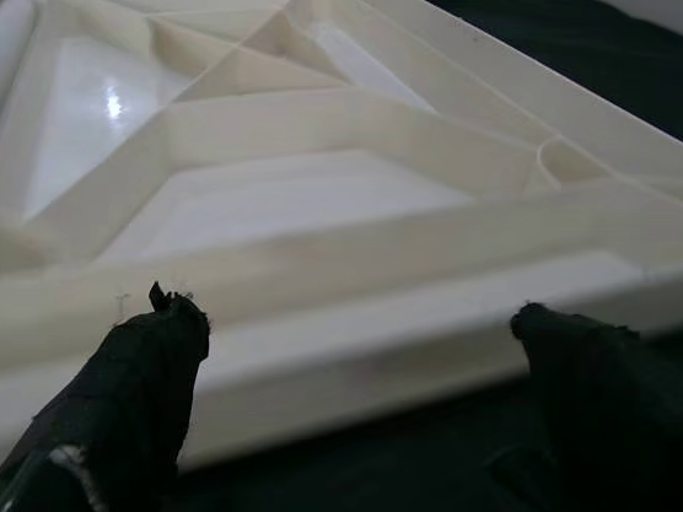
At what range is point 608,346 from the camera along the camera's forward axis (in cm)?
7.5

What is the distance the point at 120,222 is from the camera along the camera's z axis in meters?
0.187

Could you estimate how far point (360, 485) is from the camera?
0.126 meters

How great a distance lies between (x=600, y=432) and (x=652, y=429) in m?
0.011

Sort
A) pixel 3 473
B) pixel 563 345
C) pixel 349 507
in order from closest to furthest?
pixel 3 473 → pixel 563 345 → pixel 349 507

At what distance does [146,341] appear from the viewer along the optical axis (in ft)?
0.250

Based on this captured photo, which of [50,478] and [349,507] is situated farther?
[349,507]

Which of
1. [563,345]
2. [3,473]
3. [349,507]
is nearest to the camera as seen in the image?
[3,473]

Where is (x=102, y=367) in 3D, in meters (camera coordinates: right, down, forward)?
(-0.033, 0.016, 0.069)

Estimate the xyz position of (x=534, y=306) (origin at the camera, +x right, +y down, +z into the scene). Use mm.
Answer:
(40, 10, 103)

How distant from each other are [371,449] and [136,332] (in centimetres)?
7.9

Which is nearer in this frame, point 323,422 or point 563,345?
point 563,345

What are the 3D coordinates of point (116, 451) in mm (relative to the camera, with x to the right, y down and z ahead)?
(-28, 24, 60)

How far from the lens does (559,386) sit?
0.085 m

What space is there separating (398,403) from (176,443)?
0.070m

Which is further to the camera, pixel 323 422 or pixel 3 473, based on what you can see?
pixel 323 422

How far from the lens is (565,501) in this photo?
0.265ft

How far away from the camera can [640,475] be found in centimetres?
6.5

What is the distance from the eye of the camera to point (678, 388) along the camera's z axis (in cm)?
6.6

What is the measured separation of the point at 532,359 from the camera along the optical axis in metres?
0.096

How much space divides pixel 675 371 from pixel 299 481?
9.0 cm

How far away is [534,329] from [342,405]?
0.057m

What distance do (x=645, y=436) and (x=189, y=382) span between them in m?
0.072
